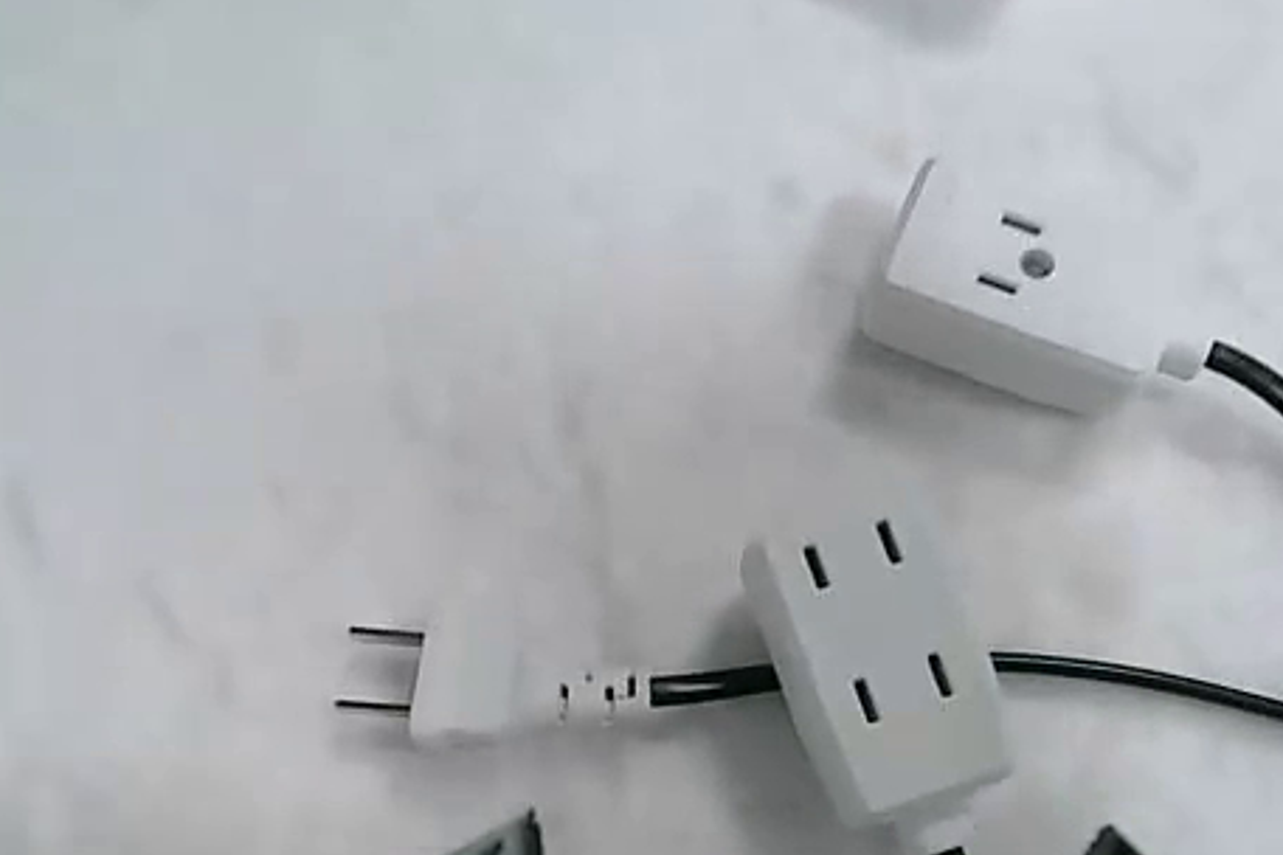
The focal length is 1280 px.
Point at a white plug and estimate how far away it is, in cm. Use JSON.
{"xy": [1003, 291], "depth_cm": 20.4}
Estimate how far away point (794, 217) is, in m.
0.211
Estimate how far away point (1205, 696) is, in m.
0.196
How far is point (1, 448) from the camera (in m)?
0.210
